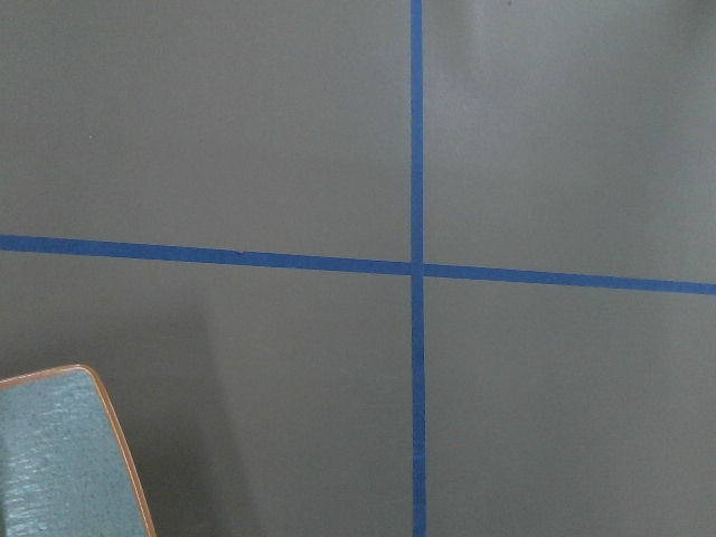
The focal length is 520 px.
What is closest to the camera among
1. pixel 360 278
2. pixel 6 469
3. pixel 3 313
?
pixel 6 469

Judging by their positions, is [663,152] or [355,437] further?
[663,152]

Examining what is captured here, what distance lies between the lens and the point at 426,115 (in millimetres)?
422

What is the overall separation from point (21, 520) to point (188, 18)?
1.101 feet

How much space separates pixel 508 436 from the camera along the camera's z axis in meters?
0.400

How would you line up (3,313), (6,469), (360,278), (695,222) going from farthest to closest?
(695,222) > (360,278) > (3,313) > (6,469)

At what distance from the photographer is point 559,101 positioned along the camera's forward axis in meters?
0.462

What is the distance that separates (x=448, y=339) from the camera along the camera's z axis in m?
0.398

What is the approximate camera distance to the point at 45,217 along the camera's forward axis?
332 millimetres

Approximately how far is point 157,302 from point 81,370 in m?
0.084

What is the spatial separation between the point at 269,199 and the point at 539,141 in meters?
0.241

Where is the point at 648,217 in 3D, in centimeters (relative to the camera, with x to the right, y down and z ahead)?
(26.4, -4.8, 47.1)

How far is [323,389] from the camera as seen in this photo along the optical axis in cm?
36.6

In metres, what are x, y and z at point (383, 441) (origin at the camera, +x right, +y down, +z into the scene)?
(0.018, 0.122, 0.372)

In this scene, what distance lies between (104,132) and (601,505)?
0.465 metres

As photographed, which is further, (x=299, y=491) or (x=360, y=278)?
(x=360, y=278)

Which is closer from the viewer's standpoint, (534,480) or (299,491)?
(299,491)

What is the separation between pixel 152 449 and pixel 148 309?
8.9 centimetres

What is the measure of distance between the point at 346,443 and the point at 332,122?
238 millimetres

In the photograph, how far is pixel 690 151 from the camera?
498mm

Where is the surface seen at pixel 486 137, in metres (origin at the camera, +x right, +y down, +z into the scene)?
(0.107, -0.112, 0.435)

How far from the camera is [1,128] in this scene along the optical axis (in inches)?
13.08

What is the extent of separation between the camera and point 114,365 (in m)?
0.331
